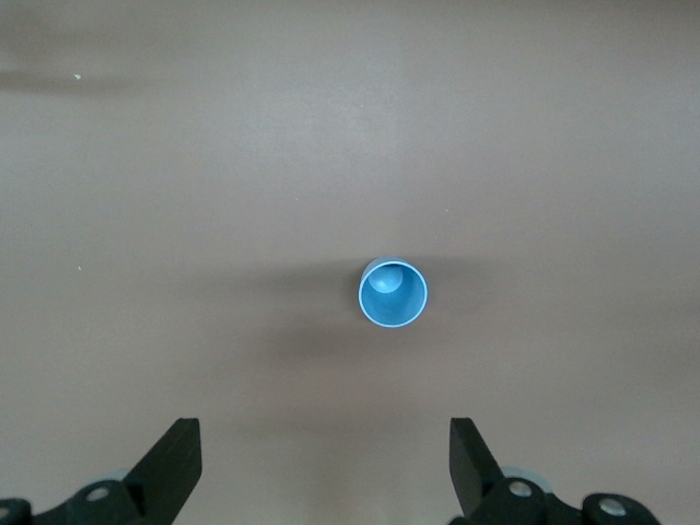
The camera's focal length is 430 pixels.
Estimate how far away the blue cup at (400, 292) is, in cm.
58.2
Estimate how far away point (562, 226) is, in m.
0.57
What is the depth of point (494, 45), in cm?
51.5
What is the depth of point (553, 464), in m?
0.64
